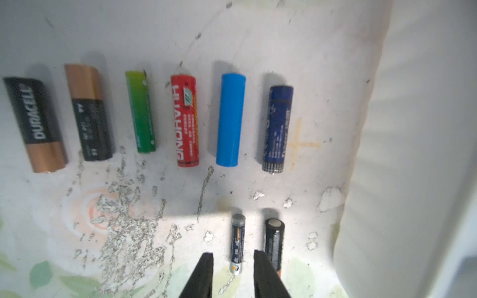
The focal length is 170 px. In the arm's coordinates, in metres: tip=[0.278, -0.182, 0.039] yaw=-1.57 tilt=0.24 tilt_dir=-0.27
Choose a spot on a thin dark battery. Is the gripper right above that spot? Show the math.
Thin dark battery: at (237, 218)
Spot straight below the gripper: (232, 228)
Offset right in the picture ≈ 0.004 m
Offset up in the picture ≈ 0.005 m
Picture right, in the arm's axes = (cos(yaw), sin(yaw)) = (cos(-1.57), sin(-1.57)) = (0.001, -1.000)
Picture up, in the arm's axes = (-sin(yaw), cos(yaw)) = (1.000, 0.001)
Move = offset right * picture right + offset up * picture up = 0.004 * (0.001, -1.000) + 0.005 * (1.000, 0.001) = (0.005, -0.004) m
Target = tip + move = (0.278, -0.182) + (0.005, -0.004) = (0.283, -0.186) m
Distance to move = sqrt(0.005^2 + (-0.004)^2) = 0.006 m
Lined up (within 0.02 m)? 0.006 < 0.02, so yes
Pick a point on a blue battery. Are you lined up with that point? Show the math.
Blue battery: at (280, 95)
Spot straight below the gripper: (232, 228)
Offset right in the picture ≈ 0.027 m
Offset up in the picture ≈ 0.081 m
Picture right, in the arm's axes = (cos(yaw), sin(yaw)) = (cos(-1.57), sin(-1.57)) = (0.001, -1.000)
Picture up, in the arm's axes = (-sin(yaw), cos(yaw)) = (1.000, 0.001)
Move = offset right * picture right + offset up * picture up = 0.027 * (0.001, -1.000) + 0.081 * (1.000, 0.001) = (0.081, -0.027) m
Target = tip + move = (0.278, -0.182) + (0.081, -0.027) = (0.359, -0.209) m
Distance to move = sqrt(0.081^2 + (-0.027)^2) = 0.085 m
Lined up (within 0.02 m)? 0.085 >= 0.02, so no
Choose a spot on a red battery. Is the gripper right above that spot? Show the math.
Red battery: at (182, 83)
Spot straight below the gripper: (232, 228)
Offset right in the picture ≈ -0.026 m
Offset up in the picture ≈ 0.086 m
Picture right, in the arm's axes = (cos(yaw), sin(yaw)) = (cos(-1.57), sin(-1.57)) = (0.001, -1.000)
Picture up, in the arm's axes = (-sin(yaw), cos(yaw)) = (1.000, 0.001)
Move = offset right * picture right + offset up * picture up = -0.026 * (0.001, -1.000) + 0.086 * (1.000, 0.001) = (0.086, 0.026) m
Target = tip + move = (0.278, -0.182) + (0.086, 0.026) = (0.364, -0.156) m
Distance to move = sqrt(0.086^2 + 0.026^2) = 0.090 m
Lined up (within 0.02 m)? 0.090 >= 0.02, so no
